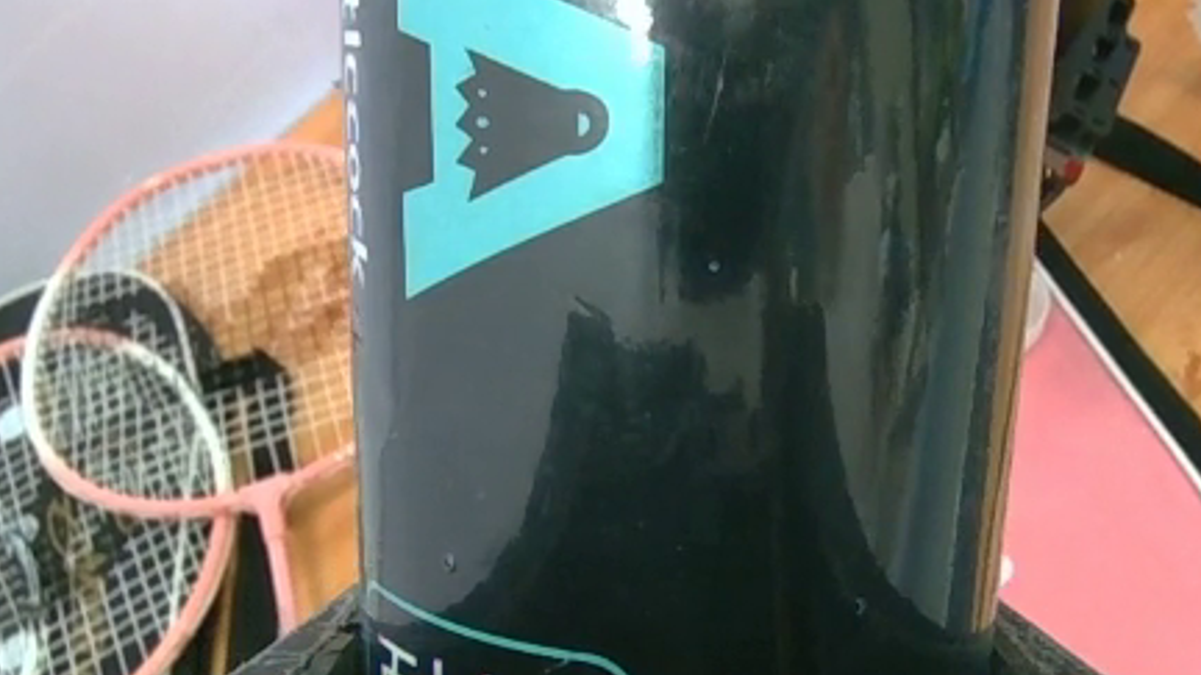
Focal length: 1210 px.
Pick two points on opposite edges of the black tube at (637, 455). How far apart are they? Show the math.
Real size: about 5.5 cm
Edges: (362, 455), (1005, 455)
Size in pixels = 1005 - 362 = 643 px
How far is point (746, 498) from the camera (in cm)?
9.0
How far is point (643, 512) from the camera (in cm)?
9.0
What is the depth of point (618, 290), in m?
0.087
